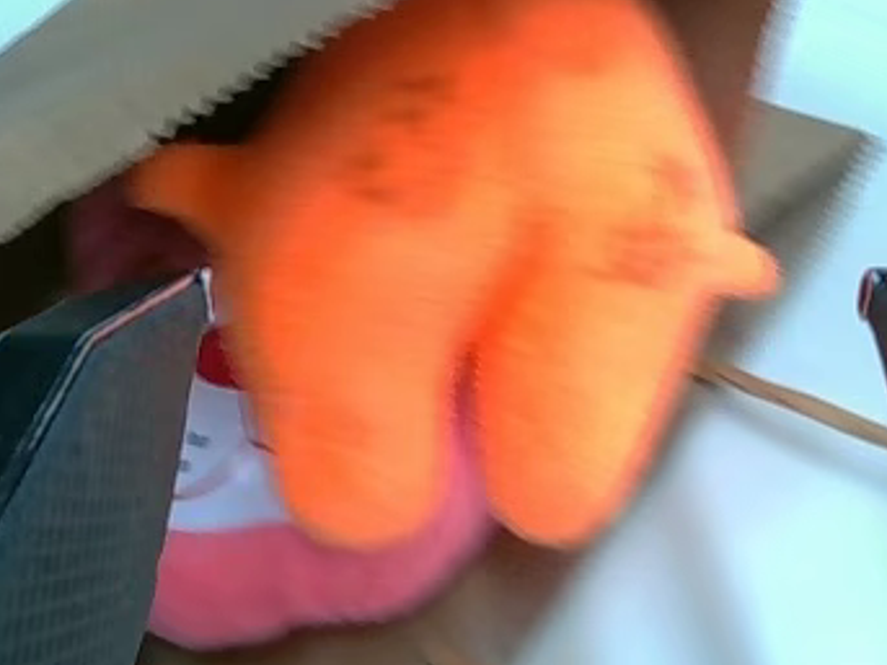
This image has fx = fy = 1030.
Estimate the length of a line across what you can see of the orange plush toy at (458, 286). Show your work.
Actual size ≈ 8.6 cm
Edges: (250, 392), (721, 154)
Apparent size = √((721 − 250)² + (392 − 154)²) = 528 px
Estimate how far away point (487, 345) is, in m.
0.16
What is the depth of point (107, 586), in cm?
7.4
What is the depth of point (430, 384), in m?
0.15
